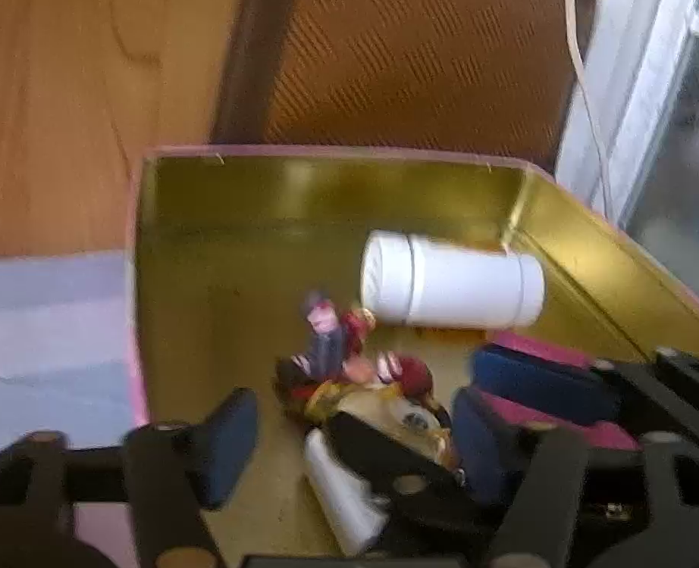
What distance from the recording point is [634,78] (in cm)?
51.4

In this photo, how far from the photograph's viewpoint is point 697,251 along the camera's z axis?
516 mm

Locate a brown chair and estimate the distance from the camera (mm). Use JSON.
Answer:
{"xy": [404, 24], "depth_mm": 373}

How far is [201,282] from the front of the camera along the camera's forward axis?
34.0cm

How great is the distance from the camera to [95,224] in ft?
1.191

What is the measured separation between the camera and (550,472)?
0.083 metres

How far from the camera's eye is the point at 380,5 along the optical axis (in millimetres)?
355

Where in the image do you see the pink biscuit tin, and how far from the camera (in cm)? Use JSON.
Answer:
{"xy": [334, 176], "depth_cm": 38.9}

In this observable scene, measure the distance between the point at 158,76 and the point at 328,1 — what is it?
0.120m

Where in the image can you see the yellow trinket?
(410, 422)

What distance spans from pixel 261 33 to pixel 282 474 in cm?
26.3

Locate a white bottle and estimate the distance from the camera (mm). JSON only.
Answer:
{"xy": [453, 281], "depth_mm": 317}

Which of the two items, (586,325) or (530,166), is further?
(530,166)

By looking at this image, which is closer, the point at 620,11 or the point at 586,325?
the point at 586,325

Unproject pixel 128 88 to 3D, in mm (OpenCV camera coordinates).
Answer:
(-141, -124, 326)

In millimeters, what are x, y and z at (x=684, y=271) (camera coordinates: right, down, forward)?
(360, -11, 533)

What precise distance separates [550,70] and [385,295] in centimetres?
30.9

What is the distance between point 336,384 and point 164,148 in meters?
0.211

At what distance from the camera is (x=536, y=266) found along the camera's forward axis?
0.334m

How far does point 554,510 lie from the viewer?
0.071 meters

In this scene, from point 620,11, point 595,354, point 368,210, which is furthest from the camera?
point 620,11
